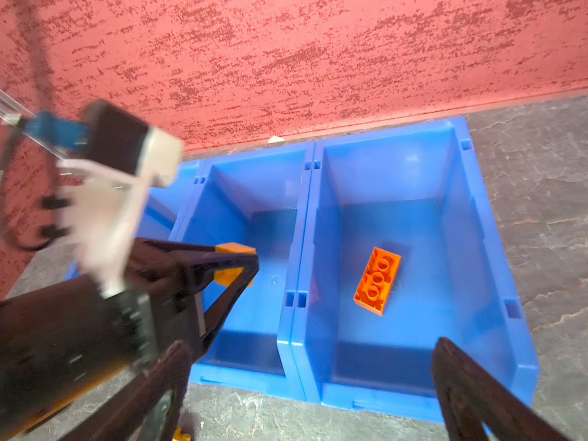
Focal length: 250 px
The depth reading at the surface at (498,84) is 35.6 cm.
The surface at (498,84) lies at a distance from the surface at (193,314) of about 49.1 cm.
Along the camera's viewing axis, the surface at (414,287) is 27.3 cm out.
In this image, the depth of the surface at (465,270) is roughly 21.9 cm.
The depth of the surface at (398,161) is 27.3 cm.
